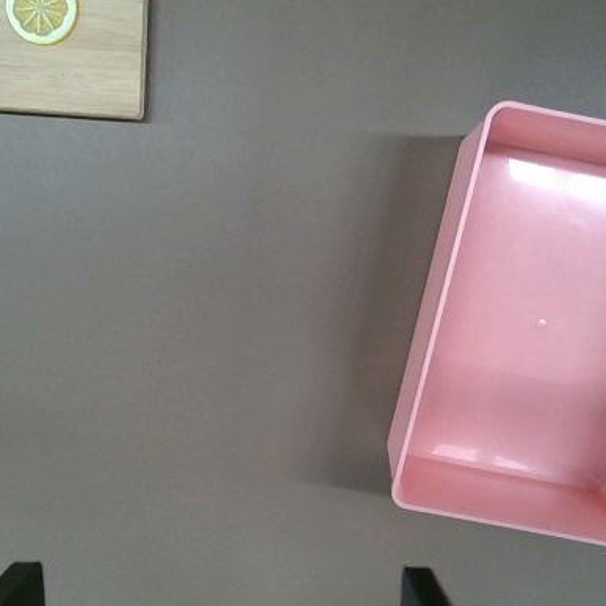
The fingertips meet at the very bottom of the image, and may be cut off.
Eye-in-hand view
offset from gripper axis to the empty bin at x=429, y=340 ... 5.5 in to the right, 1.4 in up
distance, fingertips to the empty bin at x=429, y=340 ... 13.8 in
